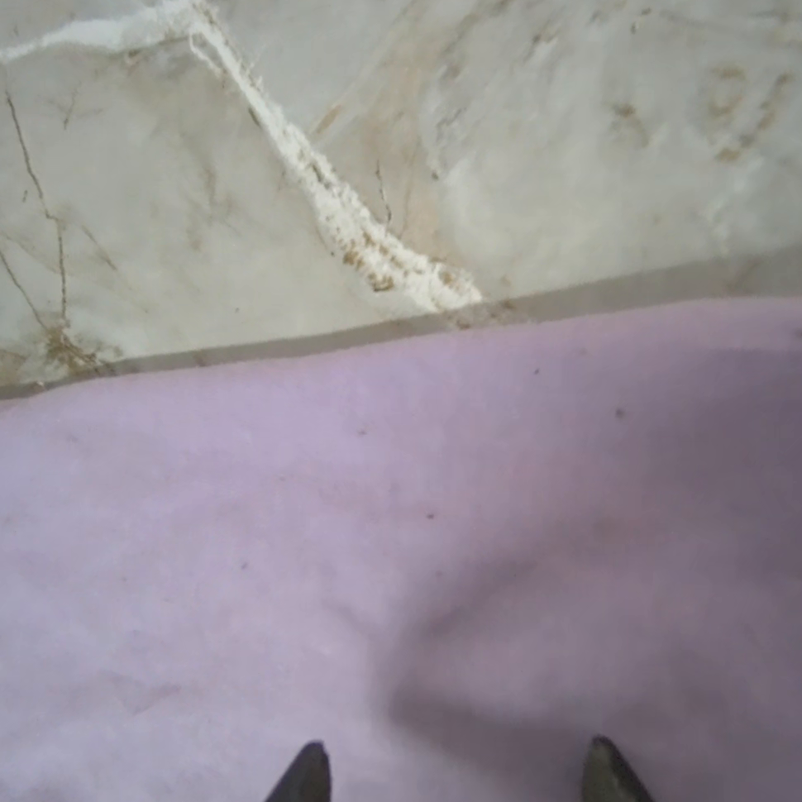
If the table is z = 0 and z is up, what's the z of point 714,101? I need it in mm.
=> about 0mm
